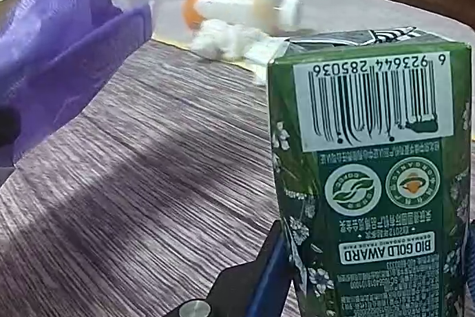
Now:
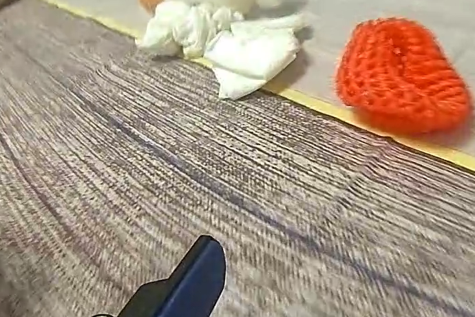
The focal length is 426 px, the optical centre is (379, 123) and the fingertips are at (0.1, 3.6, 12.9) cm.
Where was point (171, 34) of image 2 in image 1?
[215, 42]
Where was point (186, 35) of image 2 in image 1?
[226, 44]
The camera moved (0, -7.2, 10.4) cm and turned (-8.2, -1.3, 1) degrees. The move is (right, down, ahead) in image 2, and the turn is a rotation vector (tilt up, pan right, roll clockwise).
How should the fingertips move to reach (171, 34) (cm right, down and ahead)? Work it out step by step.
In image 1: (215, 42)
Lens distortion: significant, but it mostly cancels in the depth
With the camera's turn undone = (215, 42) rotated by (8.2, 1.3, -1) degrees = (218, -19)
Shift in y = -19 - 34 = -53 px
Pixels from centre = -19 - 123 = -142 px
Depth = (focal length * move down - pixels from centre * move ahead) / shift = (426 * (-7.2) - (-142) * 10.4) / (-53) = (-3067.2 - (-1476.8)) / (-53) = -1590.4 / (-53) = 30.0 cm
Right of the camera ~ -16.3 cm
Down from the camera ~ -7.0 cm
Offset = (right, down, depth) - fingertips = (-16.3, -7.0, 30.0) - (0.1, 3.6, 12.9) = (-16.4, -10.6, 17.1) cm
Between the fingers? no
